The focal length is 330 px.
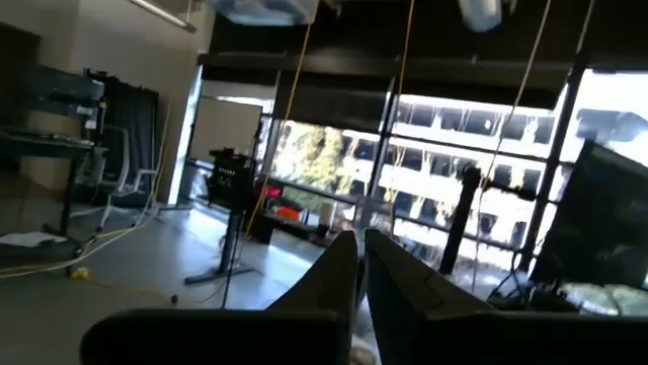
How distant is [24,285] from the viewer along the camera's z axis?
213.9 centimetres

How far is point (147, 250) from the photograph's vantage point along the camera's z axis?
307.6 centimetres

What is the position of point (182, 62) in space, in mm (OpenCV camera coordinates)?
(-1810, -1548, 4088)

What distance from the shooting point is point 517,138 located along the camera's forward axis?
2.837 m

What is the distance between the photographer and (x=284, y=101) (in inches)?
148.83

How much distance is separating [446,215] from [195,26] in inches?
146.73

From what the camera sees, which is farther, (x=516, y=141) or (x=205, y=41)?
(x=205, y=41)

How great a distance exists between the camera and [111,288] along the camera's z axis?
7.669 feet

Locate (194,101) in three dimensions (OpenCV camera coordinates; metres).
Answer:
(-1.718, -1.090, 4.248)

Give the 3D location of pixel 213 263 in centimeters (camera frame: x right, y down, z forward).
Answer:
(-109.7, 74.4, 315.2)

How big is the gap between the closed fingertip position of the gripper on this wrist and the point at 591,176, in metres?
1.070

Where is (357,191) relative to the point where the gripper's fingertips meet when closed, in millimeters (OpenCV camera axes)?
(306, 35, 3248)

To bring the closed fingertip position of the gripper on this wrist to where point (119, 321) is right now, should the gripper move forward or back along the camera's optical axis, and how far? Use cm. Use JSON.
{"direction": "back", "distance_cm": 7.4}

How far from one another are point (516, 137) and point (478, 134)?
1.021 ft

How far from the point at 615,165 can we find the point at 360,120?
103.19 inches

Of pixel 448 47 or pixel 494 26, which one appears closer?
pixel 494 26

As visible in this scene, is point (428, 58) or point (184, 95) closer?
point (428, 58)

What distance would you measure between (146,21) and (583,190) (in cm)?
439.2

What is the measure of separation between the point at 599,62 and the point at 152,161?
4.614m

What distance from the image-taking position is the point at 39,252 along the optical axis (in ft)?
8.020

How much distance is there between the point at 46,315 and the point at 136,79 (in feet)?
9.199

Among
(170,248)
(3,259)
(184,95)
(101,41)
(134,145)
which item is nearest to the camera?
(3,259)

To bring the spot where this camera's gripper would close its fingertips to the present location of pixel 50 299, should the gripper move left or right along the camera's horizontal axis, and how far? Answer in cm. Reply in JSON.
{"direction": "left", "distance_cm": 177.4}

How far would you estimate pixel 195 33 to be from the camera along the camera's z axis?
4126 mm

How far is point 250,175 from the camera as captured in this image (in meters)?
2.605

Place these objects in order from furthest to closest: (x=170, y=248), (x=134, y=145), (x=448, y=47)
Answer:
(x=134, y=145), (x=170, y=248), (x=448, y=47)

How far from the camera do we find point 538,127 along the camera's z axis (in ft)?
9.085
